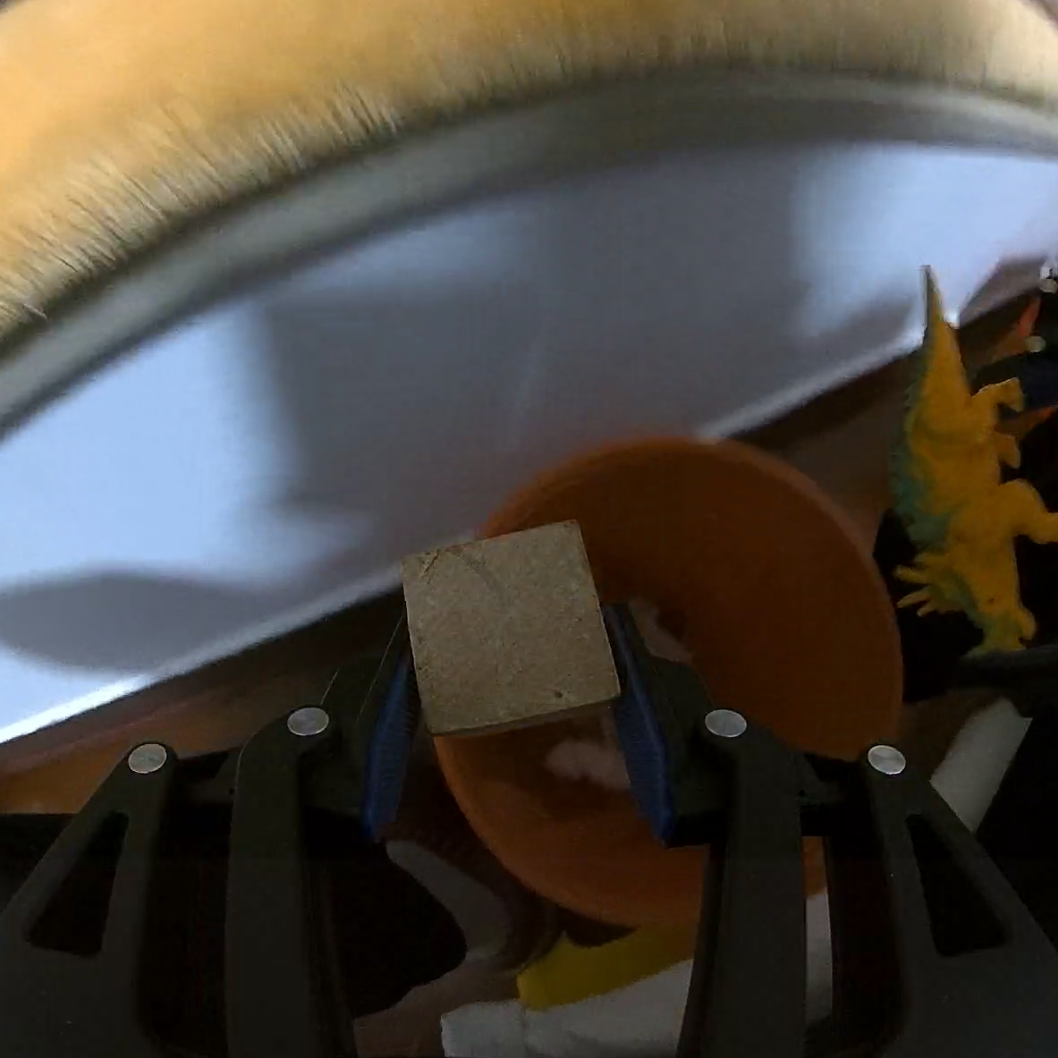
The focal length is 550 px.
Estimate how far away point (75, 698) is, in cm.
37.0
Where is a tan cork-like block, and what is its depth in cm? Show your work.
Position in the image: (503, 615)
Opposite edges: (413, 652), (600, 611)
Size in the image = sqrt((600 - 413)**2 + (652 - 611)**2) = 191 px
Real size ~ 3.8 cm
Distance = focal length * real size / size in the image = 550 * 3.8 / 191 = 10.9 cm
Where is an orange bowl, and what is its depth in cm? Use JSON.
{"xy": [751, 567], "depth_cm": 34.7}
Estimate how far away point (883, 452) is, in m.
0.572
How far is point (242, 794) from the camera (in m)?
0.061
